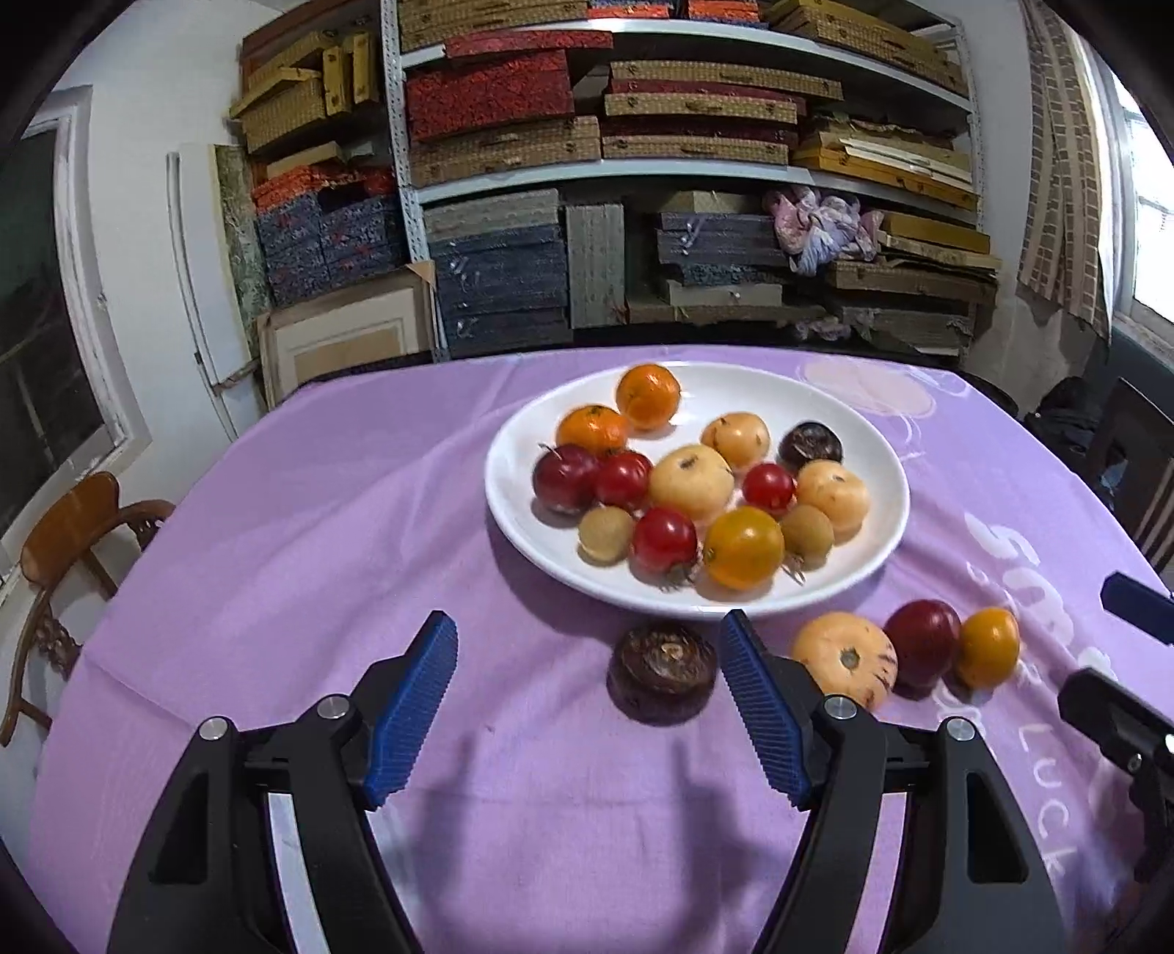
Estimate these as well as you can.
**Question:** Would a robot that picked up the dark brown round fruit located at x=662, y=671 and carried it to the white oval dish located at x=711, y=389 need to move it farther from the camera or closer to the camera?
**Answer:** farther

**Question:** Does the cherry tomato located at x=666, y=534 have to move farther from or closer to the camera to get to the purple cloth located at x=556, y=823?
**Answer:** closer

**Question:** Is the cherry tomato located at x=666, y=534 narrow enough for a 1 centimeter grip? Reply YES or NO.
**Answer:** NO

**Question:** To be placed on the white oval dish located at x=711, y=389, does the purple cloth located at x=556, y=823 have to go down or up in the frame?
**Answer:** up

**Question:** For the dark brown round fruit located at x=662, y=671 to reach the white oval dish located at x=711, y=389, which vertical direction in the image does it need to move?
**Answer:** up

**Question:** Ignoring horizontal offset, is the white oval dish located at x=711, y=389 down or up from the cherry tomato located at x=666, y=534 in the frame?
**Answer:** up

